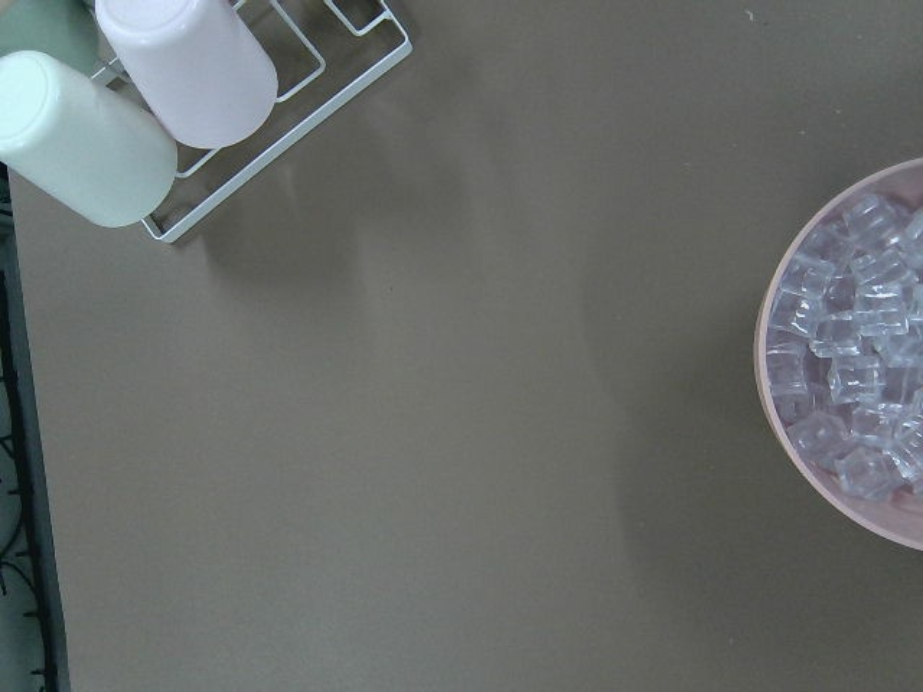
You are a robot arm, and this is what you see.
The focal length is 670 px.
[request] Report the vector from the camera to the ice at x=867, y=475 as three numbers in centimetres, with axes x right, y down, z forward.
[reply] 22.6, 7.0, 37.2
